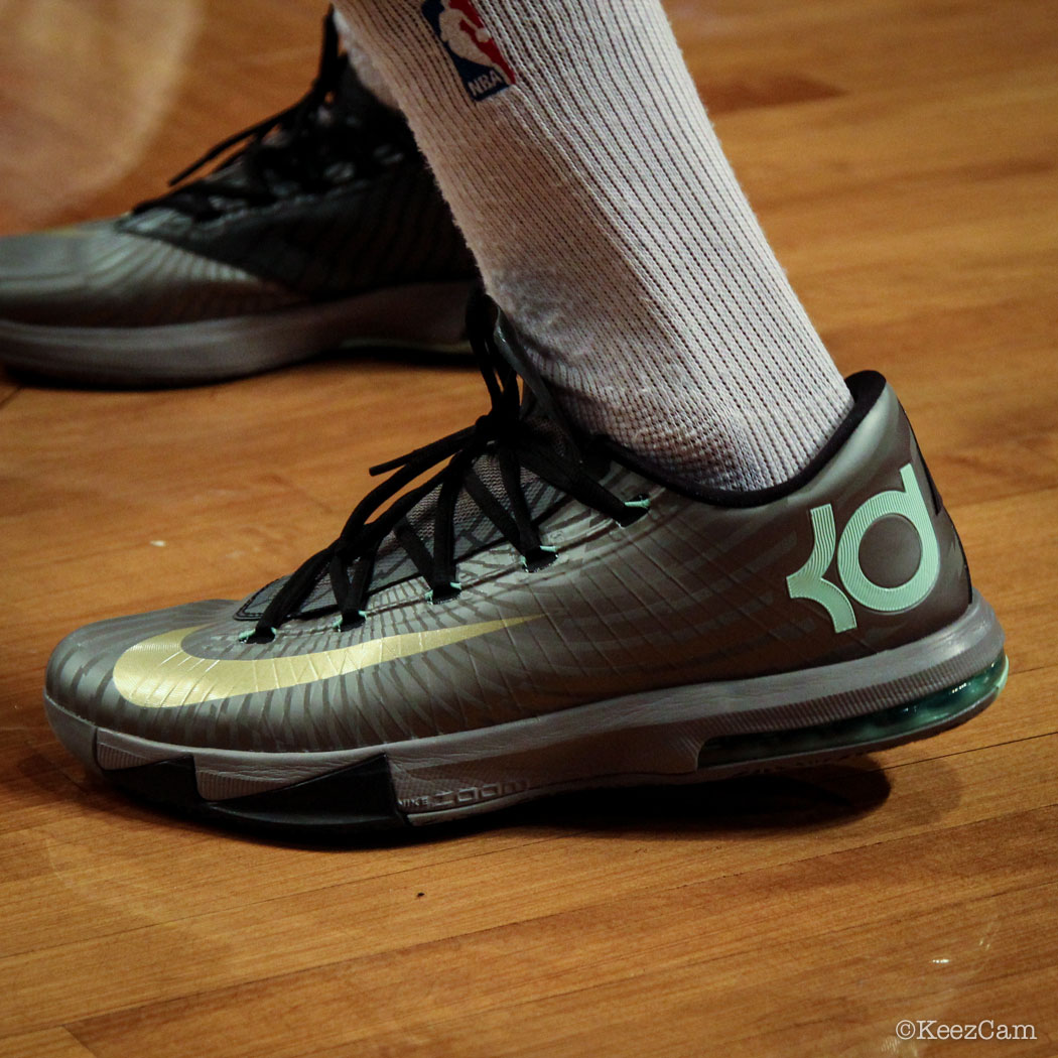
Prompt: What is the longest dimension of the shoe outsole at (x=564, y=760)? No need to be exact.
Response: 302 millimetres or so.

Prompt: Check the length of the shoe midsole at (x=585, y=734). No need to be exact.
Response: It comes to about 300 millimetres.

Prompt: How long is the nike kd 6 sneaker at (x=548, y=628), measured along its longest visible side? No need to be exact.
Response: I'd guess 303 millimetres.

